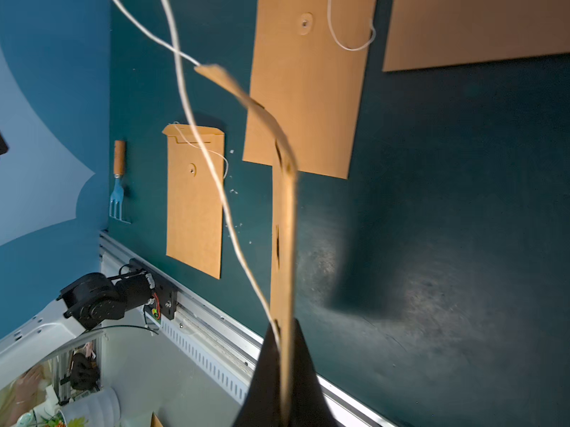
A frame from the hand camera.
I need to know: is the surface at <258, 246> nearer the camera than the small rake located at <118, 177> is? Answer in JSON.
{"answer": true}
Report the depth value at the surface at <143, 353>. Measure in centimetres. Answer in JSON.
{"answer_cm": 61.9}
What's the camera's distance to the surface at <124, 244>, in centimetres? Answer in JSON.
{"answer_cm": 64.8}
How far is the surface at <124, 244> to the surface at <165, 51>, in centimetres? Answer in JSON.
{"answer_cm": 46.7}
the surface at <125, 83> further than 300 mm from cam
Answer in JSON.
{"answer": true}
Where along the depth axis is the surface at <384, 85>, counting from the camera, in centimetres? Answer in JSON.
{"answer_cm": 25.2}
